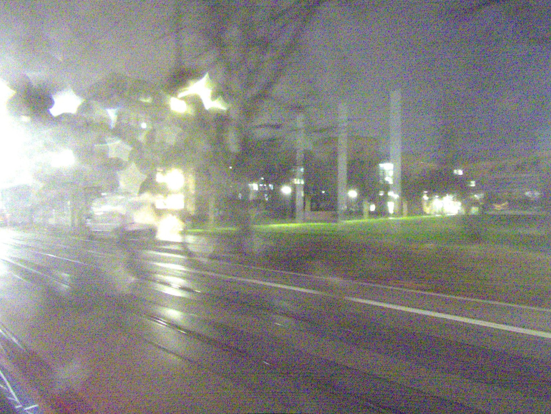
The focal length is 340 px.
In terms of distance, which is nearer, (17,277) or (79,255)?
(17,277)

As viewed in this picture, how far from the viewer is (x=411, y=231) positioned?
71.2 ft

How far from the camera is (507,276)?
6.88m

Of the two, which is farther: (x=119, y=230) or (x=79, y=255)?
(x=119, y=230)

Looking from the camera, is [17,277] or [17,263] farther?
[17,263]

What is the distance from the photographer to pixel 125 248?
16.9 meters

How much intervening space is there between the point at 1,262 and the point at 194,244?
7.94 m

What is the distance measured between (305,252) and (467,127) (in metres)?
23.5

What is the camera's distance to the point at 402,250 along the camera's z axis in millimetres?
8710

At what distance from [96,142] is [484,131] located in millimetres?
53003

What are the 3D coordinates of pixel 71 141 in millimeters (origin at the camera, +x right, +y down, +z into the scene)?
(-37520, -11684, 63097)

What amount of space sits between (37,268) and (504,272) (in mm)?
11630

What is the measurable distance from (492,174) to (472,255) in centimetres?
776

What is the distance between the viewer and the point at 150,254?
45.6 feet

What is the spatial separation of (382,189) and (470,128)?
56.2 feet

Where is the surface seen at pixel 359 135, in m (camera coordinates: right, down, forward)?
(3.72, -3.04, 15.13)

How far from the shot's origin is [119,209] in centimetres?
1756

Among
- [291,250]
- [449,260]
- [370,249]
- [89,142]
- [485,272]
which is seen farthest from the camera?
[89,142]

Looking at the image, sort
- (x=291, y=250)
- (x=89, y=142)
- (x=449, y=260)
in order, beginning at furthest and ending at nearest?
(x=89, y=142)
(x=291, y=250)
(x=449, y=260)

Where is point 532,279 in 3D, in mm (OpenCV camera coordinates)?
(4892, 1345, 6538)

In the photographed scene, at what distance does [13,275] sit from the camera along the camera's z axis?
8484 millimetres

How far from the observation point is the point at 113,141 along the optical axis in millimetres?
51182

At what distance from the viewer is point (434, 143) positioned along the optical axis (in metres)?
26.9
